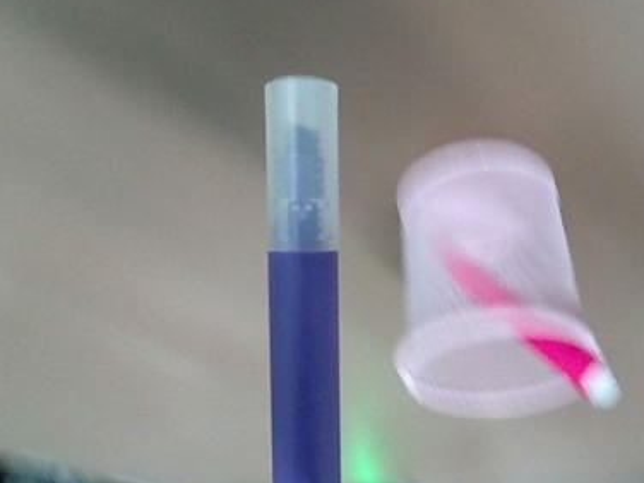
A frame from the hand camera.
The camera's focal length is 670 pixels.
- nearer to lens (point 531,437 / point 507,160): Point 507,160
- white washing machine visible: False
- 3D distance between point 189,117 and the purple pen located at 304,463: 21 centimeters
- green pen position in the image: Green pen not visible
